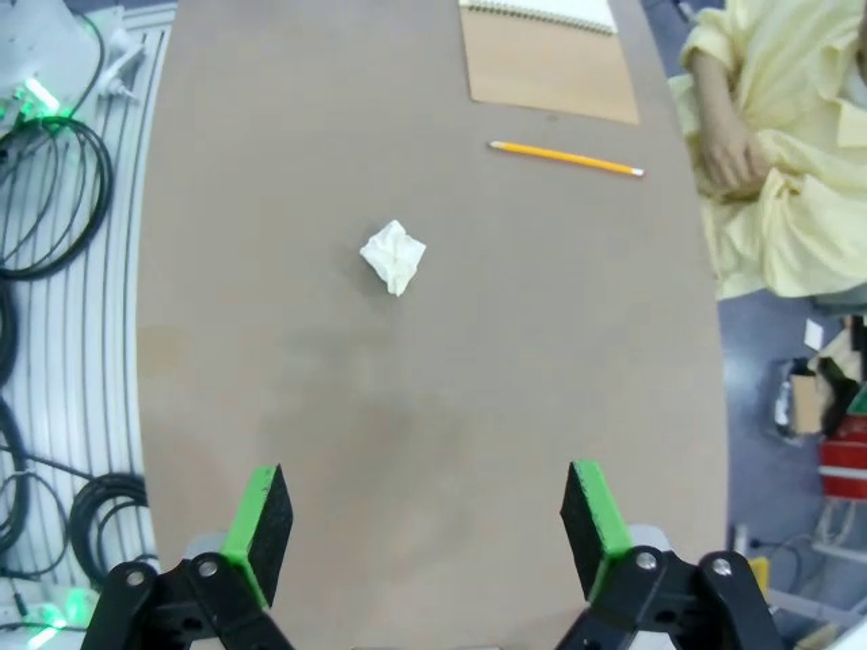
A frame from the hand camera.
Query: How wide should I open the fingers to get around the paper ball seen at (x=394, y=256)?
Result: 48 mm
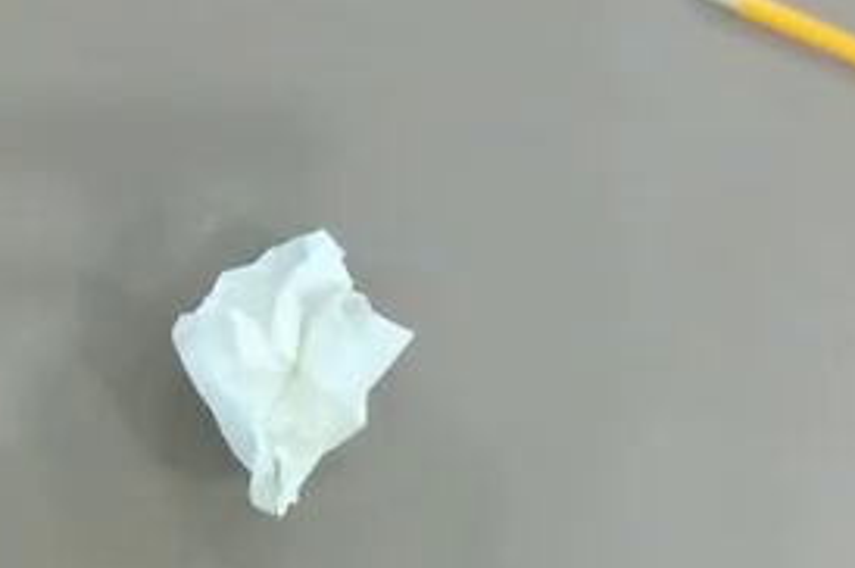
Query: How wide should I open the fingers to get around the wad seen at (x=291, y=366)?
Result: 47 mm
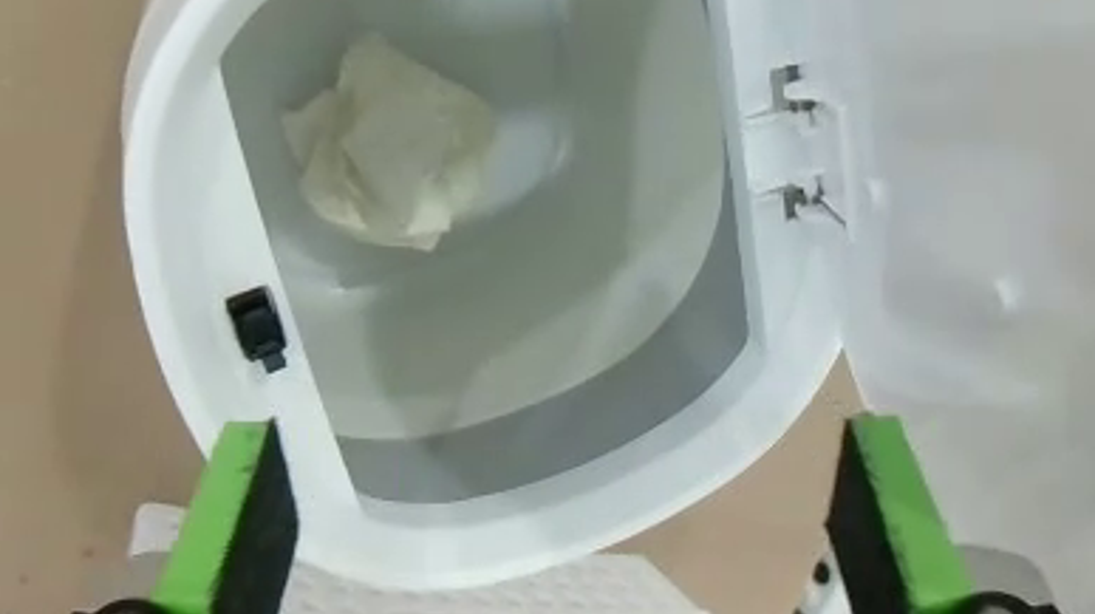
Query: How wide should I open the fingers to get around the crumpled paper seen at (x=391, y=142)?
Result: 52 mm
